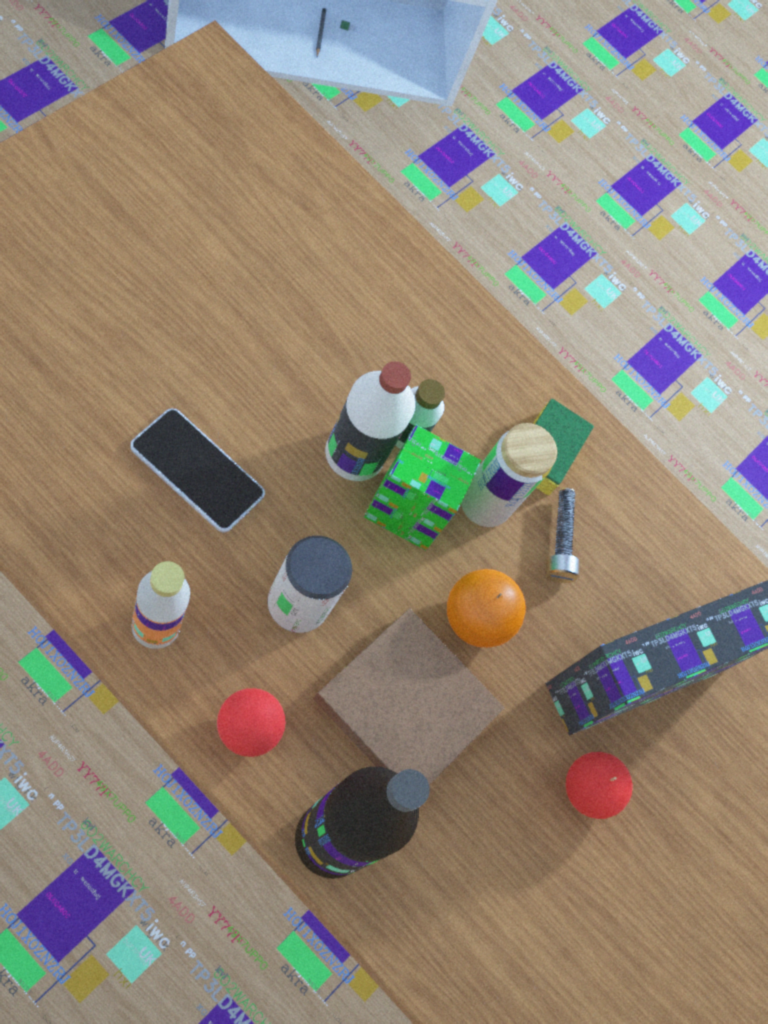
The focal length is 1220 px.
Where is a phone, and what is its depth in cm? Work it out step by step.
Location: (197, 470)
Opposite edges: (149, 425), (246, 514)
Span in pixels = sqrt((246 - 149)^2 + (514 - 425)^2) = 132 px
Actual span ≈ 14.4 cm
Depth = focal length * actual span / span in pixels = 1220 * 14.4 / 132 = 133.1 cm
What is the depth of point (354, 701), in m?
1.240
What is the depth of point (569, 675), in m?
1.269
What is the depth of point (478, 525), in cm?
137.9
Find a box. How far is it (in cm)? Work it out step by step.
Location: (662, 659)
Opposite edges: (653, 625), (679, 688)
Span in pixels = sqrt((679 - 653)^2 + (688 - 625)^2) = 68 px
Actual span ≈ 7.1 cm
Depth = focal length * actual span / span in pixels = 1220 * 7.1 / 68 = 127.4 cm
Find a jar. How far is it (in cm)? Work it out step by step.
Location: (509, 474)
Opposite edges: (487, 456), (529, 494)
Span in pixels = sqrt((529 - 487)^2 + (494 - 456)^2) = 57 px
Actual span ≈ 6.0 cm
Depth = focal length * actual span / span in pixels = 1220 * 6.0 / 57 = 128.4 cm
